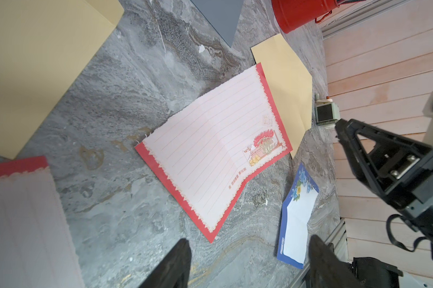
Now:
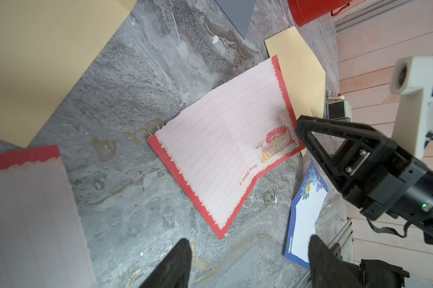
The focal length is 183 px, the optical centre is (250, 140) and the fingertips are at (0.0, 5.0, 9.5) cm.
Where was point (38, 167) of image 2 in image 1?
[25, 178]
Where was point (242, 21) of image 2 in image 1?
[228, 30]
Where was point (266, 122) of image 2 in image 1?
[253, 126]
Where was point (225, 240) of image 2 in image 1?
[215, 243]
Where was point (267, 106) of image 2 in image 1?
[253, 111]
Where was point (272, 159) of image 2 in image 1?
[261, 162]
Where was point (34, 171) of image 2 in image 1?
[21, 181]
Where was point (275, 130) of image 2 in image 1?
[262, 134]
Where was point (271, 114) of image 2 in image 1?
[257, 118]
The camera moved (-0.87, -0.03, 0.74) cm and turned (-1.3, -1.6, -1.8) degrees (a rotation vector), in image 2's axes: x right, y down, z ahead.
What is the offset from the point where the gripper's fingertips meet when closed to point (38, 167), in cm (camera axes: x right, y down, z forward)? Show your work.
Same point in image 1: (25, 178)
Lens distortion: small
Corrected for the turn = (25, 178) rotated by (1.3, 1.6, 1.8) degrees = (37, 166)
Shift in x = 37 - 38 = -1 px, too small to triangulate
Depth ≈ 9.8 cm
Right of the camera ≈ -11.4 cm
Down from the camera ≈ 1.3 cm
From the fingertips = (right, down, depth) - fingertips = (-11.4, 1.3, 9.8) - (0.0, 5.0, 9.5) = (-11.4, -3.7, 0.3) cm
Between the fingers? no
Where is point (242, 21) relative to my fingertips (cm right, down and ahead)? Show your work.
Same point in image 1: (228, 30)
Lens distortion: small
Corrected for the turn = (228, 30) rotated by (1.3, 1.6, 1.8) degrees = (236, 24)
Shift in x = 236 - 242 = -6 px, too small to triangulate
Depth ≈ 24.8 cm
Right of the camera ≈ -1.0 cm
Down from the camera ≈ -15.3 cm
From the fingertips = (right, down, depth) - fingertips = (-1.0, -15.3, 24.8) - (0.0, 5.0, 9.5) = (-1.0, -20.3, 15.3) cm
Between the fingers? no
